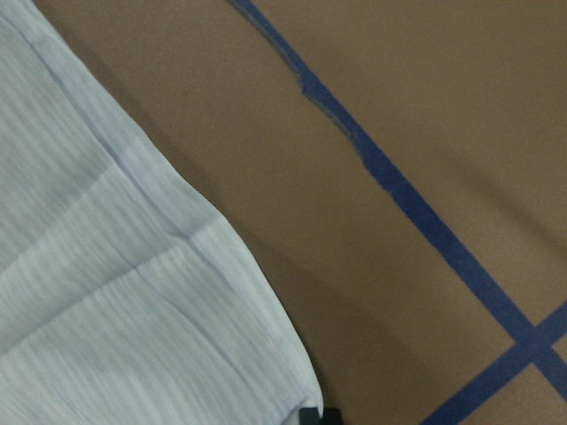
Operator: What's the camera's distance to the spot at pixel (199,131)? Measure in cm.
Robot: around 18.0 cm
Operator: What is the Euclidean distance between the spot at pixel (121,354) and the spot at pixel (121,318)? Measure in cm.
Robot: around 1.5 cm
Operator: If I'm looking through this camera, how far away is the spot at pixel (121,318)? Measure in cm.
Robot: around 17.4 cm
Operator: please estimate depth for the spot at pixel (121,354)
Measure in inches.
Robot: around 6.8 in
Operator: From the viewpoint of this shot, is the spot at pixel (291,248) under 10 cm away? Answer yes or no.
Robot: no
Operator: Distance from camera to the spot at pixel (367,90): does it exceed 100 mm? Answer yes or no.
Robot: yes
